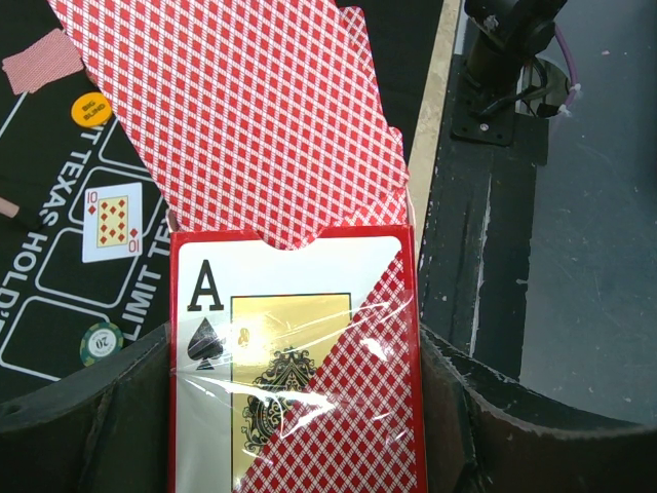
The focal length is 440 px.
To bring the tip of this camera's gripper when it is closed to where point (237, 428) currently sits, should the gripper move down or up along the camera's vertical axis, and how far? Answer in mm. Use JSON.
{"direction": "down", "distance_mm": 18}

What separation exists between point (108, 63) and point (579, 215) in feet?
1.636

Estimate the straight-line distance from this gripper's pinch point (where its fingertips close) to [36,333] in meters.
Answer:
0.400

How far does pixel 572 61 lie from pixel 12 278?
0.693 meters

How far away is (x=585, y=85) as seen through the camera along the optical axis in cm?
54.8

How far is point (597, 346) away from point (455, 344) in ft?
0.460

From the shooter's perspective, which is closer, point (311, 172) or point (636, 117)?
point (311, 172)

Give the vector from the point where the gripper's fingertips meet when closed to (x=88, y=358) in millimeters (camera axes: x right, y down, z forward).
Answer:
(-217, 81, 262)

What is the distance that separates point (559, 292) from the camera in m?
0.450

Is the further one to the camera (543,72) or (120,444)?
(543,72)

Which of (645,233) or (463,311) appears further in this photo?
(645,233)

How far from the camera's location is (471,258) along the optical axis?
0.464m

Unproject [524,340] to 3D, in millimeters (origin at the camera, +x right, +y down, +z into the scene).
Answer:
(191, 92, 432)

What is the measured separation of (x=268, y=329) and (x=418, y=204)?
40.2 cm

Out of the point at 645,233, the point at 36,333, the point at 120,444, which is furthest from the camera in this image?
the point at 645,233

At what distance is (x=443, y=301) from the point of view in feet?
1.466

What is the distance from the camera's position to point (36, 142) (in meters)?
0.507

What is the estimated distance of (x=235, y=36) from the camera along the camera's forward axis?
116 mm

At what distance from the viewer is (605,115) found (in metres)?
0.532

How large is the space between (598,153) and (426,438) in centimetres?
51.8

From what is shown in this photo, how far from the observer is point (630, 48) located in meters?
0.570

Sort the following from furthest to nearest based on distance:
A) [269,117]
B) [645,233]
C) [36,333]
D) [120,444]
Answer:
[645,233] > [36,333] > [269,117] > [120,444]

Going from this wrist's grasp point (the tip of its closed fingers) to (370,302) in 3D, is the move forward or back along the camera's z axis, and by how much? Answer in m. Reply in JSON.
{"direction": "back", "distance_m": 0.037}

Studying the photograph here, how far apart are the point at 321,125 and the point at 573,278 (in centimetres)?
42.5

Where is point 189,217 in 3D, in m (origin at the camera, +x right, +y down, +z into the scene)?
(-0.037, -0.008, 0.117)

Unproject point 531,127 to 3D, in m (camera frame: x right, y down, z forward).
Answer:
(0.240, -0.140, 0.524)

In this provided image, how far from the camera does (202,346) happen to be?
0.357 ft
